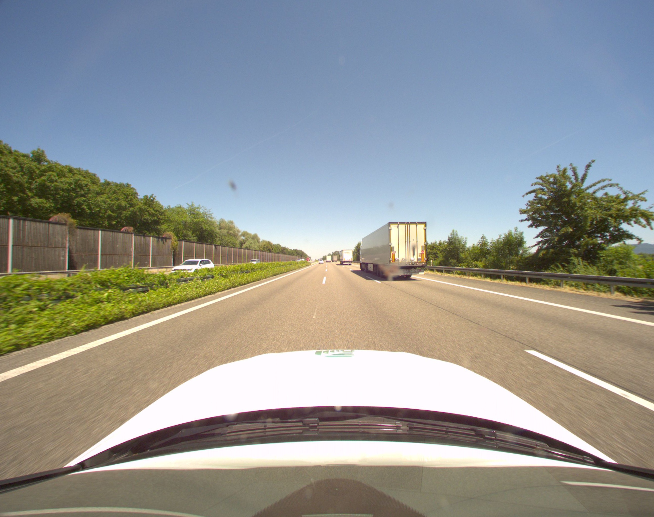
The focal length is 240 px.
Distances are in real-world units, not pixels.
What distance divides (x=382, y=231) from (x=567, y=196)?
10924 millimetres

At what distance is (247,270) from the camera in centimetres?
2012

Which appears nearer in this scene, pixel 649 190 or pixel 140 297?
pixel 140 297

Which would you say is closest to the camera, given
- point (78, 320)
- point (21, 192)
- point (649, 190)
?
point (78, 320)

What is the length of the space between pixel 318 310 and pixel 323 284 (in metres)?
8.10

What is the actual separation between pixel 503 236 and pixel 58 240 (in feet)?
132

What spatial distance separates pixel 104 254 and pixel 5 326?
32.2 meters

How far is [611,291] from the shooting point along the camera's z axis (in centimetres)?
952

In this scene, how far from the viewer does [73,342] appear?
4.70 metres

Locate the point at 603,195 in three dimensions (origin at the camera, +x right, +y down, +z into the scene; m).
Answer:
(16.02, -3.57, 14.44)

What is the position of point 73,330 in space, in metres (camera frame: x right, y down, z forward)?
(-5.62, 1.57, 5.32)

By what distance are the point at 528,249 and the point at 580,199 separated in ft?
17.7

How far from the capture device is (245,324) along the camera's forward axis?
590cm

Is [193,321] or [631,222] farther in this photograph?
[631,222]

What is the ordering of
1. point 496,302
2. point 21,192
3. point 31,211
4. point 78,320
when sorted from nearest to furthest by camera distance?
point 78,320 < point 496,302 < point 21,192 < point 31,211

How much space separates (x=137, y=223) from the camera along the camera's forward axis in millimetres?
35405

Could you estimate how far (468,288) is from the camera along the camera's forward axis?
12064 millimetres

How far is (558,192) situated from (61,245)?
41.2 meters

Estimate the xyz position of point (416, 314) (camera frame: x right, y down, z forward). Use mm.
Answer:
(2292, 1539, 6611)

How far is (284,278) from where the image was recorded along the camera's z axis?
2158 cm

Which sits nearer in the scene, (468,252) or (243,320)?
(243,320)

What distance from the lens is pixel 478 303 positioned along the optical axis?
8.09 meters

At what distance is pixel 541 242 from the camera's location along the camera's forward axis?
15173mm
